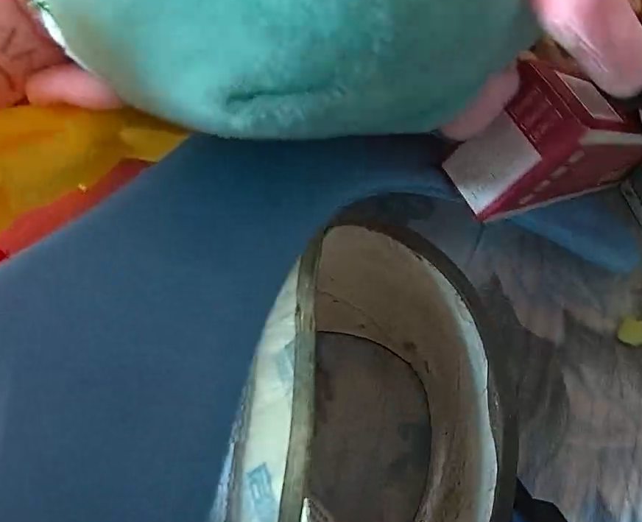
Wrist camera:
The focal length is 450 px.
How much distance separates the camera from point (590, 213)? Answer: Relative to the camera, point (590, 213) sits at a depth of 158 mm.
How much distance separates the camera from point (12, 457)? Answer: Relative to the camera, point (12, 457) sits at a depth of 38 mm.
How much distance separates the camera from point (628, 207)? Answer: Relative to the camera, point (628, 207) sits at a depth of 191 mm.
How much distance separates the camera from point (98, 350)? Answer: Relative to the camera, point (98, 350) sits at a depth of 50 mm.
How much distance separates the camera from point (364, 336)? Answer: Relative to the camera, point (364, 336) sits at a depth of 138 mm.
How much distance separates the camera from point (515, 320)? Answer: Relative to the camera, point (515, 320) sits at a depth of 153 mm.
